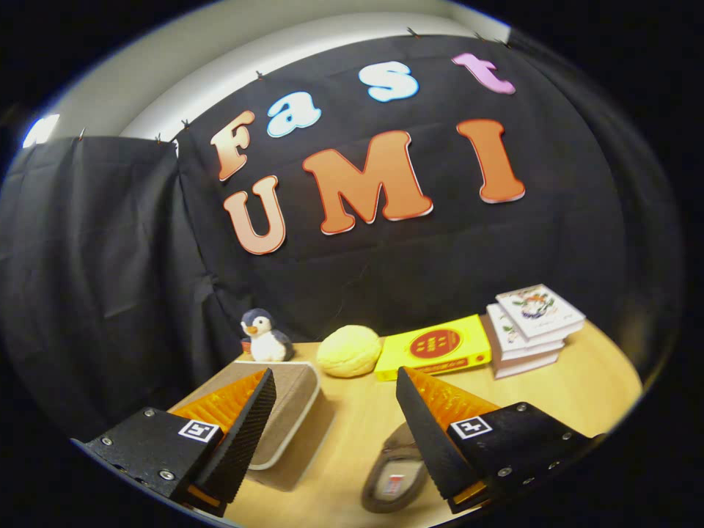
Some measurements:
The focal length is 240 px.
Prompt: Who's closer to the camera, the point at (174,328) or the point at (501,287)?
Response: The point at (501,287)

Prompt: Give me the range from the camera to the point at (301,174). (Unit: mm)
Response: 773 millimetres

Prompt: Compared with the point at (427,342), is the point at (429,296) farther from the camera? Answer yes or no.
Response: Yes

Prompt: What's the depth to the point at (471,262), in mm?
Response: 680 millimetres

Prompt: The point at (427,342) to the point at (501,287), how far, in mm?
Response: 342 millimetres

Prompt: From where this photo was taken, how far away is the point at (234,185), in mm?
Response: 894 millimetres

